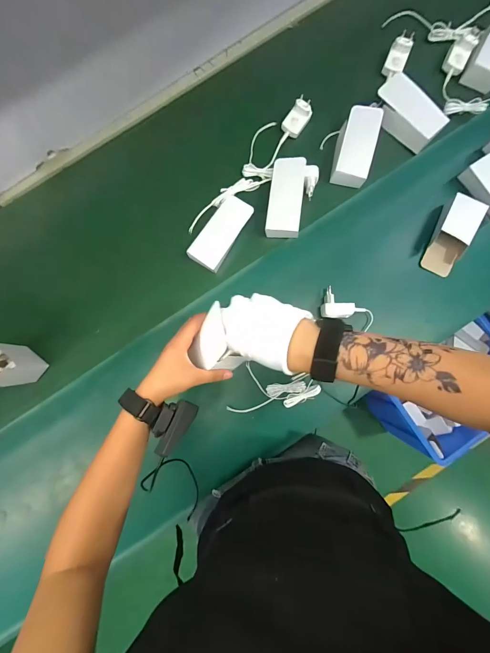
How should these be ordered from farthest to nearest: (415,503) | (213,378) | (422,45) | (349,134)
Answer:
(415,503)
(422,45)
(349,134)
(213,378)

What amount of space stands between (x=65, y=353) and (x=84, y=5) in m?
0.646

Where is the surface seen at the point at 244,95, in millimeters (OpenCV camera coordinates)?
(-1, -561, 722)

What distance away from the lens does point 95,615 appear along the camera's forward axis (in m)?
0.291

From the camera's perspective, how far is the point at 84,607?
27.4cm

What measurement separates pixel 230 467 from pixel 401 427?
849mm

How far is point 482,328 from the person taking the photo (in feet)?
3.221

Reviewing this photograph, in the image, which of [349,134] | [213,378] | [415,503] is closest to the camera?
[213,378]

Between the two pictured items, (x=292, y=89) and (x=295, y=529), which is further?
(x=292, y=89)

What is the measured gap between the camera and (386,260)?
0.622 meters

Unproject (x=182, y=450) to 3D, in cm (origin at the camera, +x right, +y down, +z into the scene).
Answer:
(-11.9, 23.8, 56.9)

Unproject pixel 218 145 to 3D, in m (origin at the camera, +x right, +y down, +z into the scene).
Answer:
(-0.068, -0.466, 0.764)

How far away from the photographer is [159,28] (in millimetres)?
610

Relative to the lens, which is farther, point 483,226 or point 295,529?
point 483,226

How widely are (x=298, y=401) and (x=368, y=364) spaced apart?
33.3 centimetres

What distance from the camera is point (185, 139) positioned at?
729 millimetres

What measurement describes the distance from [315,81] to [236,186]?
34.1 centimetres

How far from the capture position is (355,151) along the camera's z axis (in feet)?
1.937

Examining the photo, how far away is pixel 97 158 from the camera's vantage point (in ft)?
2.100

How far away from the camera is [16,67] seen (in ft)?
1.709

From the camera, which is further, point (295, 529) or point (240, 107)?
point (240, 107)

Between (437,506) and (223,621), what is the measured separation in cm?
139.1

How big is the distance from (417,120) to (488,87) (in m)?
0.192
